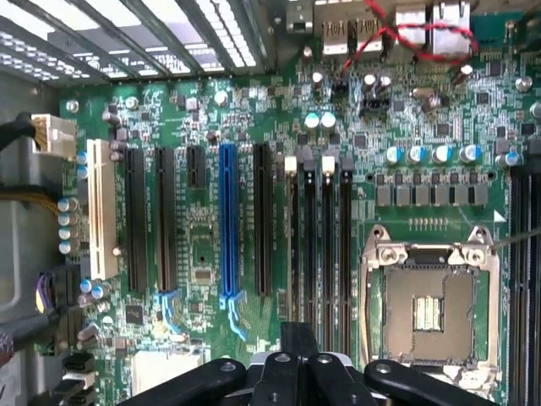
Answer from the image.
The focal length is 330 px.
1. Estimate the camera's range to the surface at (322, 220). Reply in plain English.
About 19.8 cm from the camera.
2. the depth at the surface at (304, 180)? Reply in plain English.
It's about 18.7 cm away.
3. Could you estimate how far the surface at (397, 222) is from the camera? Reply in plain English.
That's 19.5 cm.
